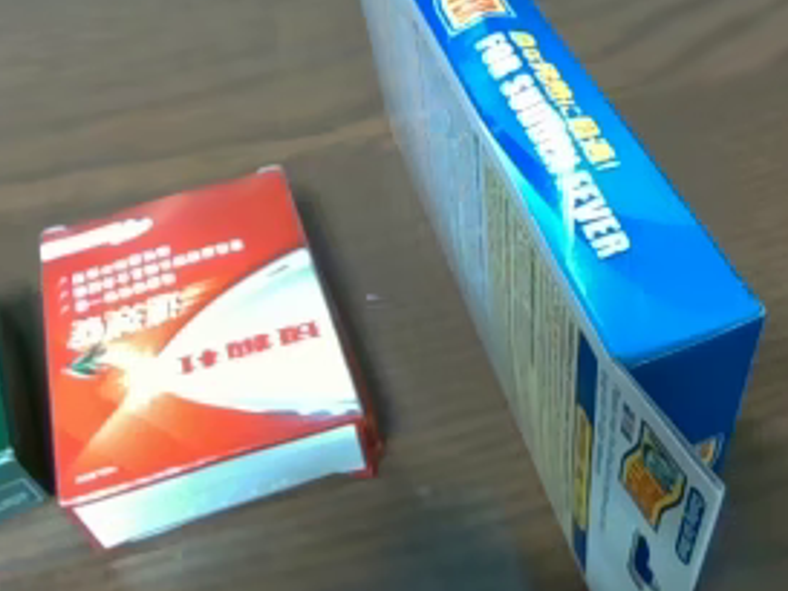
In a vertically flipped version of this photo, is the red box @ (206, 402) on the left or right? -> Left.
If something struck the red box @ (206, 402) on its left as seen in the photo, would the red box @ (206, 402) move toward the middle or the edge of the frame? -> The middle.
